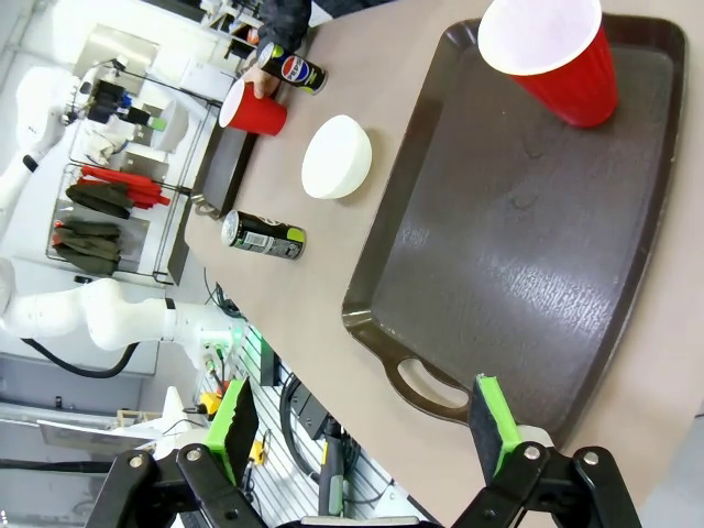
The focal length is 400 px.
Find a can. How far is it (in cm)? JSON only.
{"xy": [245, 231], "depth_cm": 52.4}
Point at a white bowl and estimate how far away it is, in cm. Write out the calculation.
Pixel: (338, 154)
Opposite edges: (319, 197), (356, 123)
Span in the image = √((356 - 319)² + (197 - 123)²) = 83 px
Actual span ≈ 10.2 cm
Depth = focal length · actual span / span in the image = 400 · 10.2 / 83 = 49.2 cm
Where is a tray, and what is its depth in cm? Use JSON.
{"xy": [502, 263], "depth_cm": 33.9}
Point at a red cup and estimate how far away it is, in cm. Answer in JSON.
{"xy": [245, 112], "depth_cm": 66.7}
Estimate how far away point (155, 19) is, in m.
3.21
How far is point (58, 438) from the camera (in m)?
0.76
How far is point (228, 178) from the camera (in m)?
0.86
